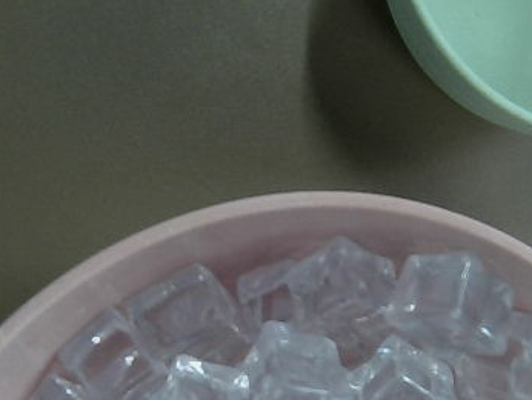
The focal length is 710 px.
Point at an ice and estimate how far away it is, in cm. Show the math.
Pixel: (449, 303)
Edge pixels: (395, 292), (510, 308)
Apparent size = √((510 - 395)² + (308 - 292)²) = 116 px
Actual size ≈ 2.9 cm
Depth = focal length × actual size / apparent size = 710 × 2.9 / 116 = 17.8 cm
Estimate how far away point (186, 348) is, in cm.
19.6
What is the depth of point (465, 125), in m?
0.269
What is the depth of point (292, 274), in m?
0.194
